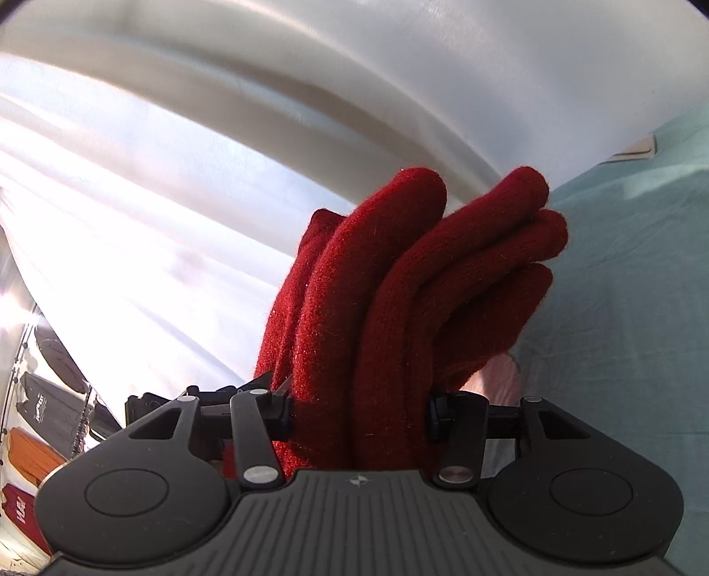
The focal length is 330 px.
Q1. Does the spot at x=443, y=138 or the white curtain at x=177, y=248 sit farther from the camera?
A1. the white curtain at x=177, y=248

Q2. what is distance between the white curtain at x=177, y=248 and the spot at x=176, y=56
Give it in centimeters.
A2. 51.3 cm

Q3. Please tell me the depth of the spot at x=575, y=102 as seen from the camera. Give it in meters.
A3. 0.229 m

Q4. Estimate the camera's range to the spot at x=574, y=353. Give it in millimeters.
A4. 206 mm

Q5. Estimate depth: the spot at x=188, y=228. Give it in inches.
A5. 24.3 in

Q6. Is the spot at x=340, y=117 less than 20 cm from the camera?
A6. no

